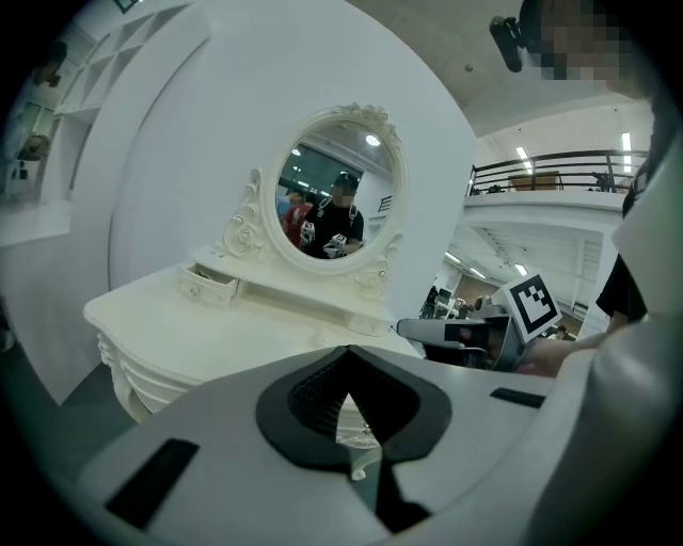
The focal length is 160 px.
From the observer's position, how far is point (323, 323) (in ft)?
1.81

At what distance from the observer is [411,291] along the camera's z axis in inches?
29.75

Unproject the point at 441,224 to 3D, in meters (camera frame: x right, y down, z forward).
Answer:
(0.493, -0.234, 0.720)

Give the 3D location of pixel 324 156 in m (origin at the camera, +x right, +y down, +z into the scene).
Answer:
(-0.068, -0.436, 0.533)

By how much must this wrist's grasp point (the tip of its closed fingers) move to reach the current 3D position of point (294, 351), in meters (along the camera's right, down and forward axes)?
(-0.129, 0.146, 0.256)

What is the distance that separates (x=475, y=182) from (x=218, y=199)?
425.9 cm

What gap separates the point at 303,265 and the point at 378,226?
1.113 feet

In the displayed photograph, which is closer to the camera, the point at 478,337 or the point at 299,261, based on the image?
the point at 478,337

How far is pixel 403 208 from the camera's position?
61.4cm

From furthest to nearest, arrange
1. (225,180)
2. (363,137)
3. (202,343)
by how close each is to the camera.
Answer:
(363,137) > (225,180) > (202,343)

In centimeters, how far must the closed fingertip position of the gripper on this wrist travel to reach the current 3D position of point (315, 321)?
46.2

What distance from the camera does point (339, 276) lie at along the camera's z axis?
0.63 metres

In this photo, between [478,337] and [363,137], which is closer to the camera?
[478,337]

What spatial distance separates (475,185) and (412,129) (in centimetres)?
349.7

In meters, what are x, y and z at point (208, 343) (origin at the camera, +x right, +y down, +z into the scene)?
(-0.278, 0.152, 0.260)

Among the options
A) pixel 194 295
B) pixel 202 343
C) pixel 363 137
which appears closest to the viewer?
pixel 202 343

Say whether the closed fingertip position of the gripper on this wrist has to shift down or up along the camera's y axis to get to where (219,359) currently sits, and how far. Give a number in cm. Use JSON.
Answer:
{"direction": "down", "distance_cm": 11.9}

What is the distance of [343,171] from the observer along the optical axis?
1.857ft

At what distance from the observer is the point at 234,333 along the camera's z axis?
32.6cm

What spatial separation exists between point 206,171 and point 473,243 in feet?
15.79

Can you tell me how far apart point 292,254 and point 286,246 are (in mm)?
35

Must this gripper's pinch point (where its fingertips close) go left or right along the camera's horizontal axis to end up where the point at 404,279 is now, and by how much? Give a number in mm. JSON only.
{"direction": "right", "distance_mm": 280}

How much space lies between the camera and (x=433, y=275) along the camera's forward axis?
0.79 metres

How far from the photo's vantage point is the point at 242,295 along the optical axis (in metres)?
0.48

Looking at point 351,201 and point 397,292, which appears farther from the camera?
point 397,292

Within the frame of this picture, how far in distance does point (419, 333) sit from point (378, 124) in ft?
2.39

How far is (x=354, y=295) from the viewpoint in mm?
660
